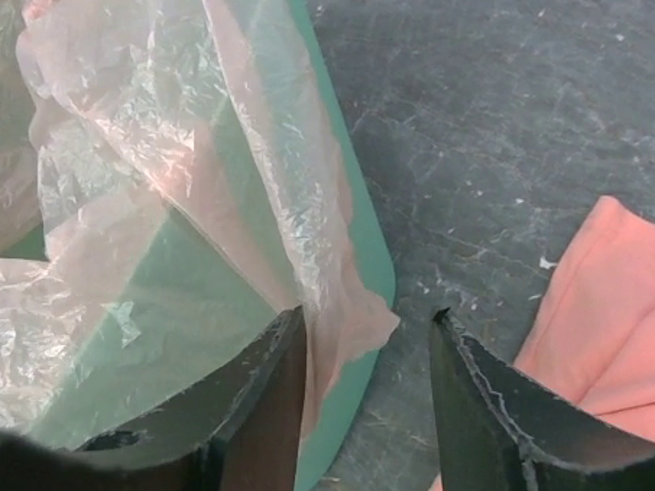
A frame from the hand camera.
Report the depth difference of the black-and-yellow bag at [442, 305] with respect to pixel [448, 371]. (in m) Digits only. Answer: No black-and-yellow bag visible
Point to the bag. Answer: [341, 293]
